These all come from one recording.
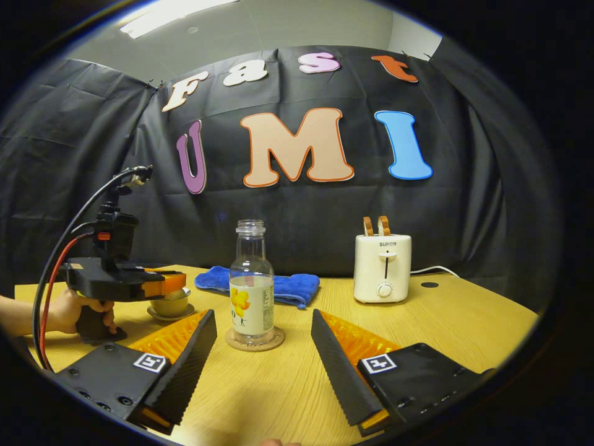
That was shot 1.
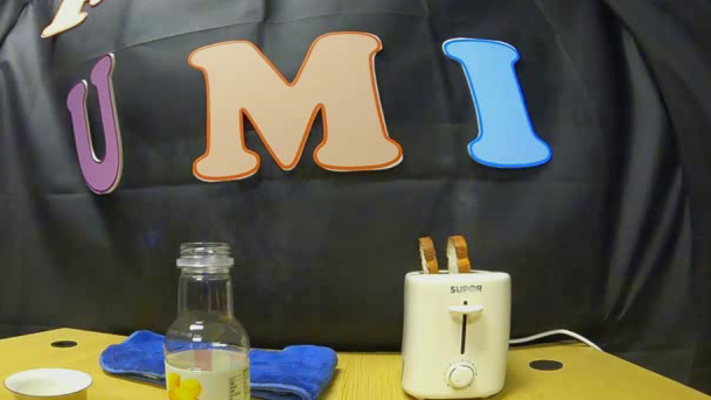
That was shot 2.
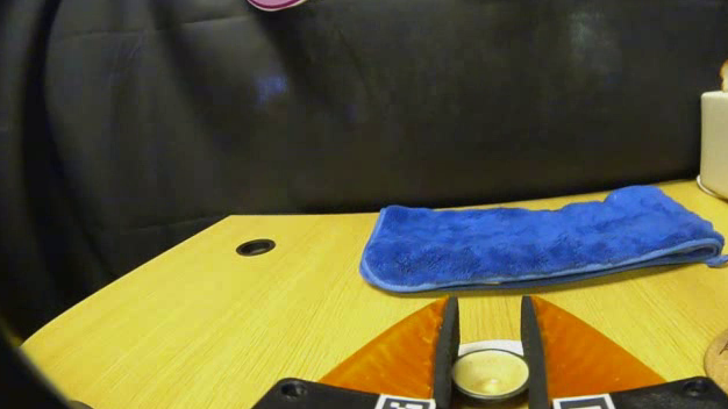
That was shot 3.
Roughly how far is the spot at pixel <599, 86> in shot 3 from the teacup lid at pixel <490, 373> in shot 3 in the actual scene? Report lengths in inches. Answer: 17.0
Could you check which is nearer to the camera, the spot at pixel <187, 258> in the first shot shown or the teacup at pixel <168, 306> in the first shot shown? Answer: teacup at pixel <168, 306> in the first shot shown
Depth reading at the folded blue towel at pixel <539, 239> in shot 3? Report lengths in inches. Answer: 11.3
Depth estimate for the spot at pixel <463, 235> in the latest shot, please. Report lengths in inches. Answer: 13.6
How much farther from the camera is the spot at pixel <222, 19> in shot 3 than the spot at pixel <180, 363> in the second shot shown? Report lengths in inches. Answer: 10.9
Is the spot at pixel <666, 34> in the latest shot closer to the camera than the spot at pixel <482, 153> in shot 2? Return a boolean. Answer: True
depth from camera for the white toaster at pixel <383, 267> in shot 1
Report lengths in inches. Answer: 15.1
